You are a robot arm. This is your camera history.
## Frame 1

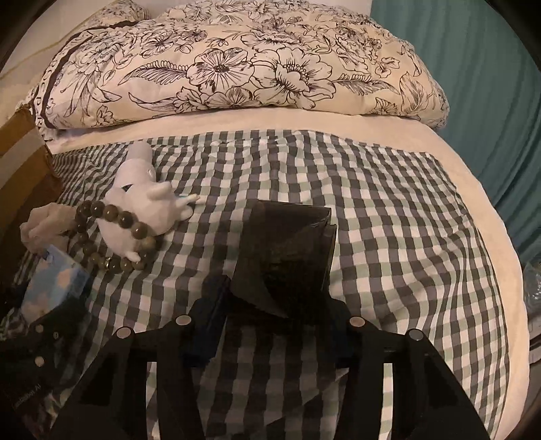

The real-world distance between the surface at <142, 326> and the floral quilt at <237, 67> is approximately 0.336 meters.
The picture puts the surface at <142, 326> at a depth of 0.108 meters.
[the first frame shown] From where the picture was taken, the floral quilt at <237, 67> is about 0.244 meters away.
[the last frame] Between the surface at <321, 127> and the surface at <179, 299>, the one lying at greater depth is the surface at <321, 127>.
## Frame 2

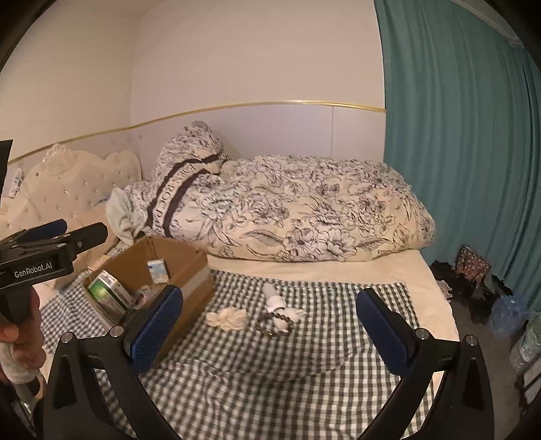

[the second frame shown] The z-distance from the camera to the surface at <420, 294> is 0.455 meters.
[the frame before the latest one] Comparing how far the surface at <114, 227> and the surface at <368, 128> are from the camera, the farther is the surface at <368, 128>.
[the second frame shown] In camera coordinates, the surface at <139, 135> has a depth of 1.487 meters.
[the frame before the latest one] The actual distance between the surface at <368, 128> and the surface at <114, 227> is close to 0.344 meters.
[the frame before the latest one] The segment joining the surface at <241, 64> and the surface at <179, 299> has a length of 0.315 meters.
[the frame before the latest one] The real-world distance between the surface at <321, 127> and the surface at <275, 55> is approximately 0.142 meters.
